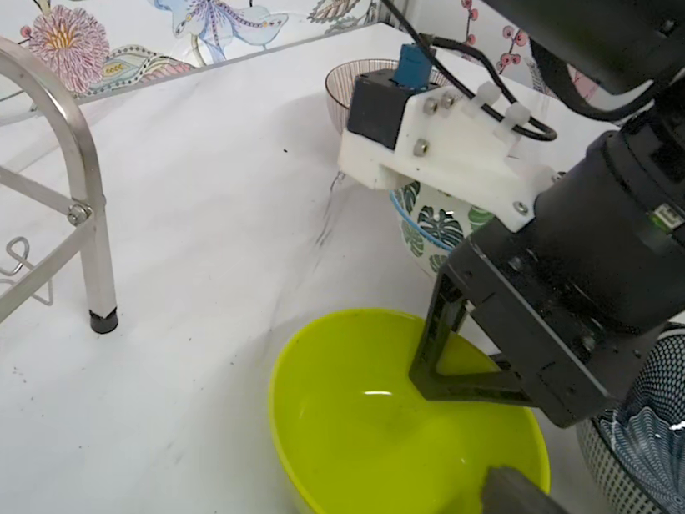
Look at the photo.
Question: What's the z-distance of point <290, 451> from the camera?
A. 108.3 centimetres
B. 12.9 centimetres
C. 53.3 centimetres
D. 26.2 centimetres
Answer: D

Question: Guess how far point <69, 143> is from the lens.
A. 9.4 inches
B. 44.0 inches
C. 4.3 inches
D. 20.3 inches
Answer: A

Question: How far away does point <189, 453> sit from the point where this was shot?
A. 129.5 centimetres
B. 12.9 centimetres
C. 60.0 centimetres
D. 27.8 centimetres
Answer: D

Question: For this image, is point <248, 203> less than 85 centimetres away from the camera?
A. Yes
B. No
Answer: A

